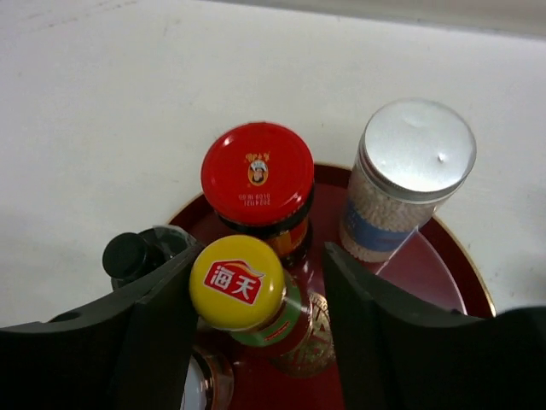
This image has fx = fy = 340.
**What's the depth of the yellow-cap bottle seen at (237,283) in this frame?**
113 mm

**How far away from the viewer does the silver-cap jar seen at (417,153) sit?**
171 mm

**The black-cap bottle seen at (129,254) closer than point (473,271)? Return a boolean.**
true

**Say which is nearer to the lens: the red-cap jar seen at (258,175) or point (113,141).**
the red-cap jar seen at (258,175)

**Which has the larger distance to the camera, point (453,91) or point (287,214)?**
point (453,91)

